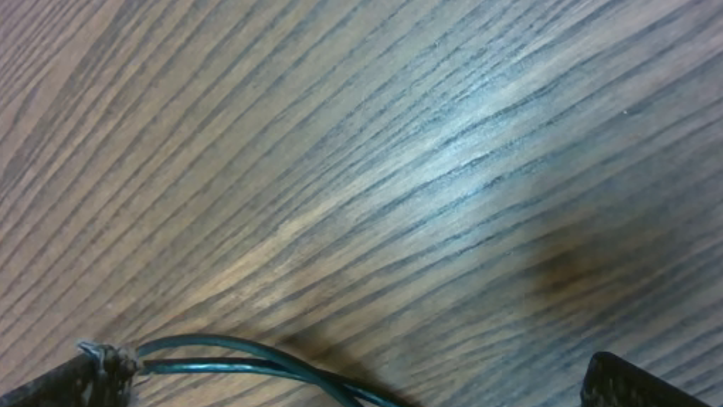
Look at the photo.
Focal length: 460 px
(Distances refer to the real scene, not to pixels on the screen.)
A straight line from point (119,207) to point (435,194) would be 129 mm long.
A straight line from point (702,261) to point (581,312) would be 33 mm long.
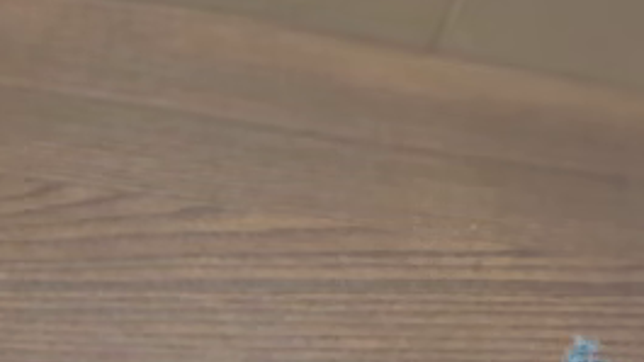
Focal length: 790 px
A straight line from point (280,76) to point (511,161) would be 164 mm long.
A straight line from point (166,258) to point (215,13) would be 300 mm long.
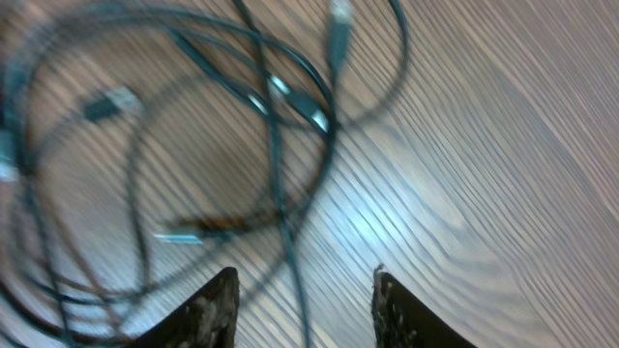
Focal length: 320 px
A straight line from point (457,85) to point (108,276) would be 261 mm long.
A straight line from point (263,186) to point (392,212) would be 88 mm long.
